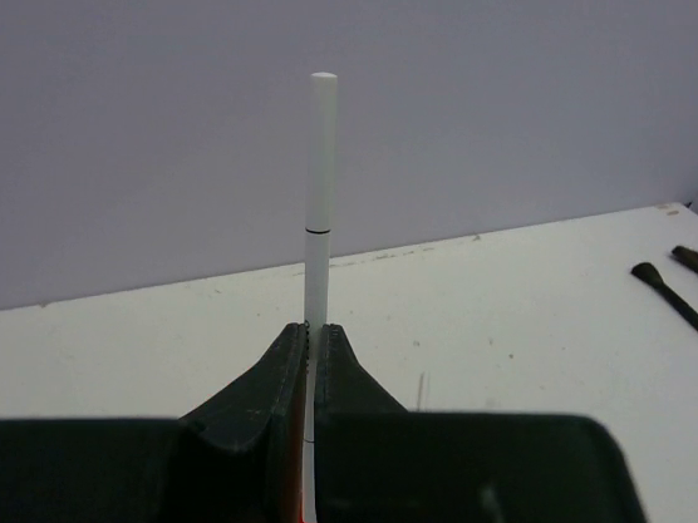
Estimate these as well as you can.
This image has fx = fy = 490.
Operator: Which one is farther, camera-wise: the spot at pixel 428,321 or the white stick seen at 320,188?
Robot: The spot at pixel 428,321, I'd say.
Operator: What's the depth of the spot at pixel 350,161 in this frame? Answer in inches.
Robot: The depth is 22.1 inches.
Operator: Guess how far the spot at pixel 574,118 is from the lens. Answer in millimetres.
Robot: 658 millimetres or so.
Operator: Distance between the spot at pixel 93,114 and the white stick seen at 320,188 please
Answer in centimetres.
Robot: About 37.6 centimetres apart.
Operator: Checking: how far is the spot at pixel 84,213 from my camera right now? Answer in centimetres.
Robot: The depth is 47.2 centimetres.
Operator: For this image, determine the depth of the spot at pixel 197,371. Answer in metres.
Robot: It's about 0.478 metres away.
